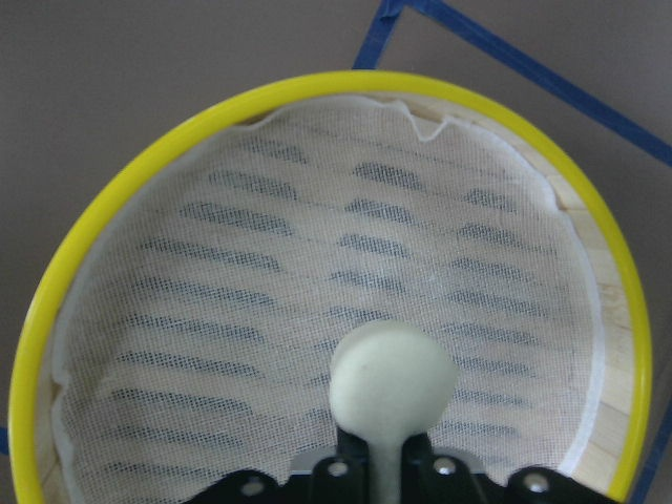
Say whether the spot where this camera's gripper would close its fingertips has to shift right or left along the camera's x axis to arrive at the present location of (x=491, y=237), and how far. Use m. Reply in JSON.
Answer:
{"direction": "right", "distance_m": 0.051}

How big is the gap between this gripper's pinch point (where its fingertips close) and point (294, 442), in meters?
0.047

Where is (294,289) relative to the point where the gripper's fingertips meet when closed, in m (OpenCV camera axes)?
(-0.030, -0.043, 0.036)

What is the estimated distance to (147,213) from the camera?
168mm

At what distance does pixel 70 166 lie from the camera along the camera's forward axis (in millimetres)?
188

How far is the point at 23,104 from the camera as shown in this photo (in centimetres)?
18.3

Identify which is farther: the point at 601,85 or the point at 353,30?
the point at 601,85

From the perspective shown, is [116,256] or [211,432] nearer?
[116,256]

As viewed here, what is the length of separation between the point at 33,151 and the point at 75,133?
0.055 feet

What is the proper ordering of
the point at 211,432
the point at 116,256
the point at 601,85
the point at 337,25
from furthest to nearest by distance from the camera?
the point at 601,85 → the point at 337,25 → the point at 211,432 → the point at 116,256

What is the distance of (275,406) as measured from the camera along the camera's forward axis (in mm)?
193

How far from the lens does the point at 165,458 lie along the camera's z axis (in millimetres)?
182

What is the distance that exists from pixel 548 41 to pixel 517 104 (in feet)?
0.116

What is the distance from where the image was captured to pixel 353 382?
0.133 meters

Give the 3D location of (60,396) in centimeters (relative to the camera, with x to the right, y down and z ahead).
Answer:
(-9.2, 4.8, 16.0)

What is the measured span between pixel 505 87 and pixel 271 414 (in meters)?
0.183

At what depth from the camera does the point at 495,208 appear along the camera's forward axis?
19.5 centimetres

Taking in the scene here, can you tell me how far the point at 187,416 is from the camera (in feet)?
0.605

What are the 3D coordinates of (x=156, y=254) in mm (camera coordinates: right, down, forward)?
(-66, 1, 176)

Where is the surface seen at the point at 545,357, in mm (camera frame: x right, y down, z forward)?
(92, 48, 218)

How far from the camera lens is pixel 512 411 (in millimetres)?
219

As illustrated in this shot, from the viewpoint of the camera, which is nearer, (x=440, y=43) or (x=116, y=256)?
(x=116, y=256)

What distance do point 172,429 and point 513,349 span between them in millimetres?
148

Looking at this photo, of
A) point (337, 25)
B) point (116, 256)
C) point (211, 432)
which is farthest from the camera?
point (337, 25)

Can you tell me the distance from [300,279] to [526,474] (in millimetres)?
113

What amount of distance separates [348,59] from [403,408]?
15.1cm

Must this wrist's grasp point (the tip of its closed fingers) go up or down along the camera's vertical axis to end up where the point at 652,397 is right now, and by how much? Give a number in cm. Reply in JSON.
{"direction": "down", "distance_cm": 2.3}
